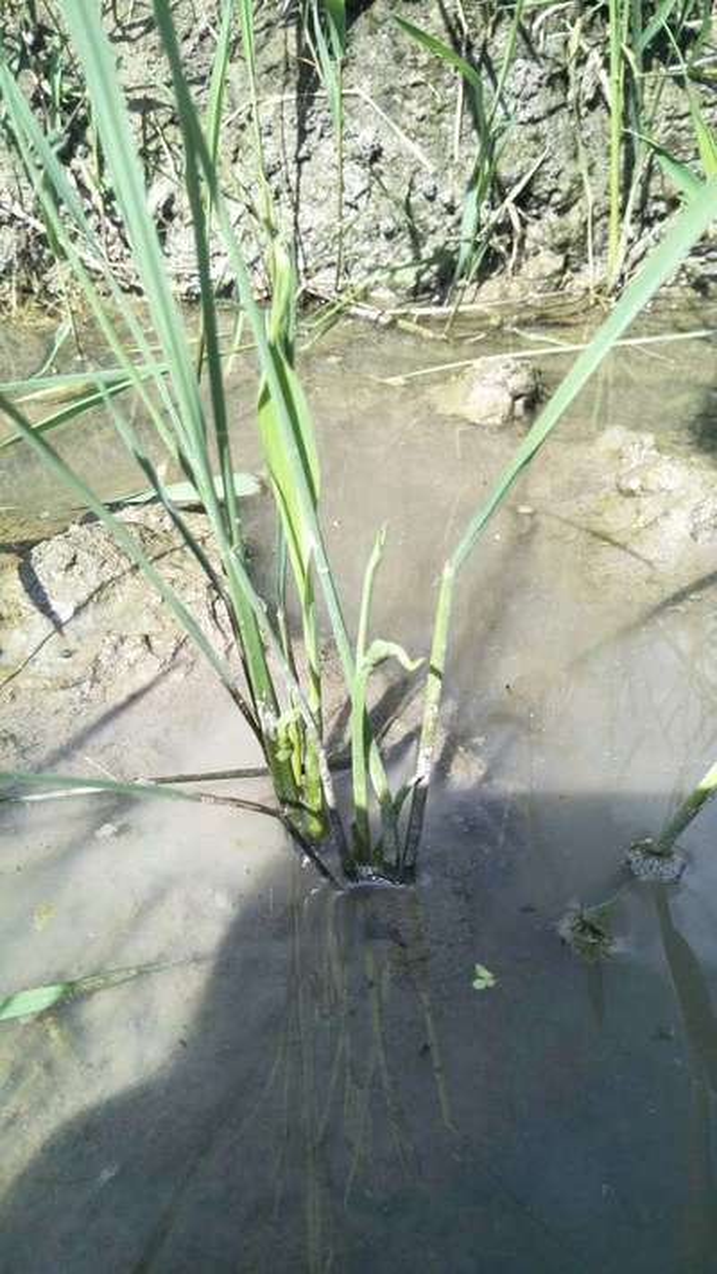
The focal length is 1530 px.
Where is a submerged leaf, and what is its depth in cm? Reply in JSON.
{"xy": [192, 493], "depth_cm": 87.2}
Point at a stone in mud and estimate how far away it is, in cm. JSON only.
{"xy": [492, 393], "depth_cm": 98.6}
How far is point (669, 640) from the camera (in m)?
0.802
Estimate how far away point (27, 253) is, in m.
1.234
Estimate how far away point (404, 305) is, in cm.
118.0
